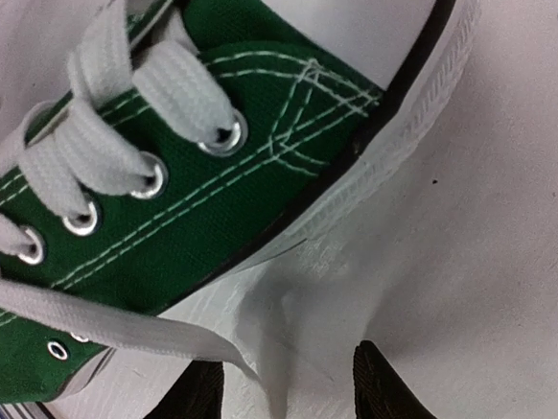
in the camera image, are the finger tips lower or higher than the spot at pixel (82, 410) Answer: higher
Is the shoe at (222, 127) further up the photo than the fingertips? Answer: yes
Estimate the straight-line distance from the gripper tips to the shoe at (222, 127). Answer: 74 millimeters
